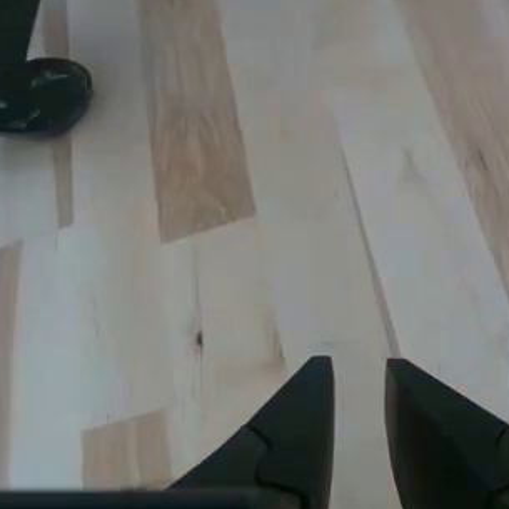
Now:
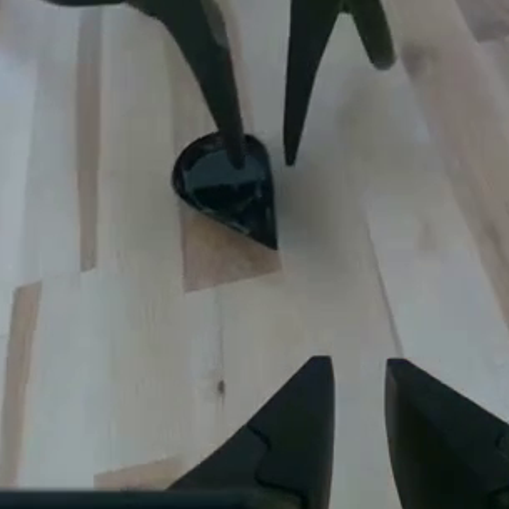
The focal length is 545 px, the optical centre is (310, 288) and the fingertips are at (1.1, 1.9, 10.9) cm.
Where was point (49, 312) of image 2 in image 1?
[31, 273]
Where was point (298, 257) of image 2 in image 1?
[273, 201]
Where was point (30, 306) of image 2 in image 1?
[12, 266]
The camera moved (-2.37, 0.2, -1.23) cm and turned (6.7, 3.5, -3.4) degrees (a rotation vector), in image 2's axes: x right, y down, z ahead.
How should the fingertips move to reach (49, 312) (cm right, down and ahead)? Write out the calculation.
In image 1: (31, 273)
Lens distortion: small
Without the rotation = (31, 273) rotated by (-6.7, -3.5, 3.4) degrees = (-13, 319)
Disparity in x = -13 - 49 = -62 px
Pixels from centre = -13 - 310 = -323 px
Depth = (focal length * move right - pixels from centre * move ahead) / disparity = (545 * (-2.37) - (-323) * (-1.23)) / (-62) = (-1291.65 - 397.29) / (-62) = -1688.94 / (-62) = 27.2 cm
Right of the camera = (x - centre x) * depth / focal length = (49 - 310) * 27.2 / 545 = -13.0 cm
Down from the camera = (y - centre y) * depth / focal length = (312 - 288) * 27.2 / 545 = 1.2 cm
Offset = (right, down, depth) - fingertips = (-13.0, 1.2, 27.2) - (1.1, 1.9, 10.9) = (-14.1, -0.7, 16.3) cm
Would the fingertips close on that exact spot? no
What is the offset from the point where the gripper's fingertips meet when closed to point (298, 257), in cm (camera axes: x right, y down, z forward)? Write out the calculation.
In image 1: (273, 201)
Lens distortion: small
Without the rotation = (273, 201) rotated by (-6.7, -3.5, 3.4) degrees = (243, 262)
Disparity in x = 243 - 298 = -55 px
Pixels from centre = 243 - 310 = -67 px
Depth = (focal length * move right - pixels from centre * move ahead) / disparity = (545 * (-2.37) - (-67) * (-1.23)) / (-55) = (-1291.65 - 82.41) / (-55) = -1374.06 / (-55) = 25.0 cm
Right of the camera = (x - centre x) * depth / focal length = (298 - 310) * 25.0 / 545 = -0.6 cm
Down from the camera = (y - centre y) * depth / focal length = (257 - 288) * 25.0 / 545 = -1.4 cm
Offset = (right, down, depth) - fingertips = (-0.6, -1.4, 25.0) - (1.1, 1.9, 10.9) = (-1.7, -3.3, 14.1) cm
Would the fingertips close on that exact spot? no
